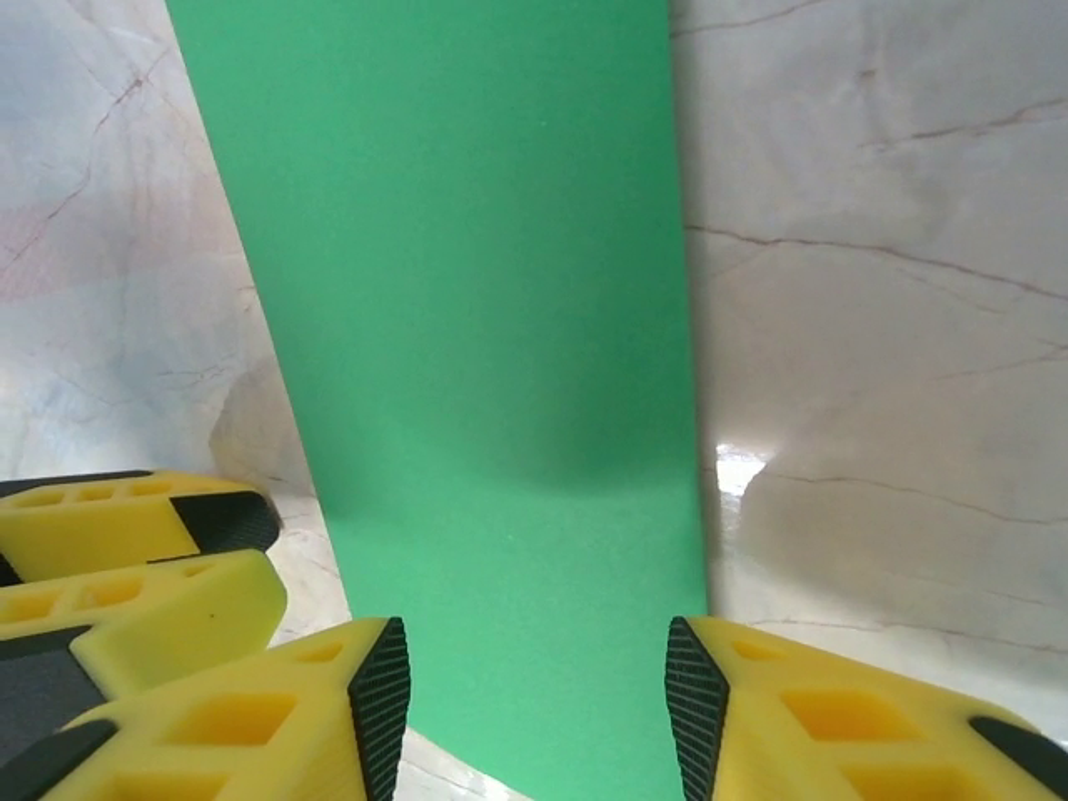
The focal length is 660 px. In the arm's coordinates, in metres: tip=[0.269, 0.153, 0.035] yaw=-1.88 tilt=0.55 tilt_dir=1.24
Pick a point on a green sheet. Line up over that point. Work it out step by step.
Green sheet: at (446, 167)
Where the gripper would land: (618, 544)
Gap right in the image ≈ -0.031 m
Gap up in the image ≈ 0.060 m
Image right, in the arm's axes = (cos(yaw), sin(yaw)) = (cos(-1.88), sin(-1.88)) = (-0.304, -0.953)
Image up, in the arm's axes = (-sin(yaw), cos(yaw)) = (0.953, -0.304)
Move = gap right × image right + gap up × image up = -0.031 × (-0.304, -0.953) + 0.060 × (0.953, -0.304) = (0.067, 0.011) m
Goal = tip + move = (0.269, 0.153) + (0.067, 0.011) = (0.336, 0.164) m
Length of the move = √(0.067² + 0.011²) = 0.068 m
Lined up before the move (within 0.02 m)? 0.068 ≥ 0.02, so no
